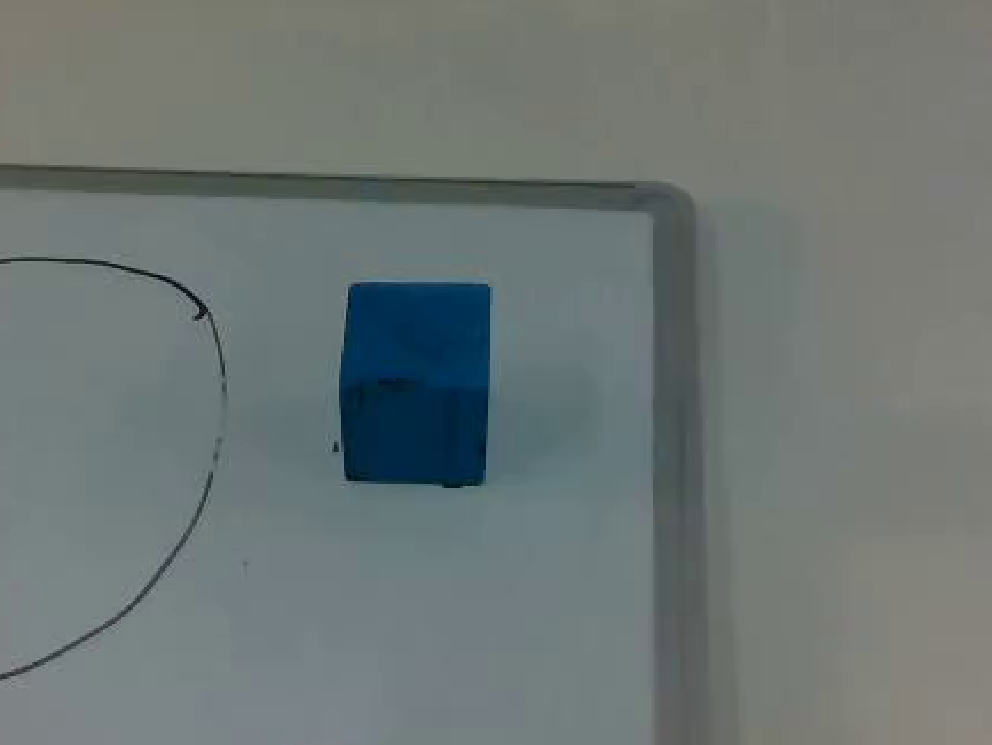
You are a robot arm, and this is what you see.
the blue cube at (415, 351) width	45 mm
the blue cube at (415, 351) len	68 mm
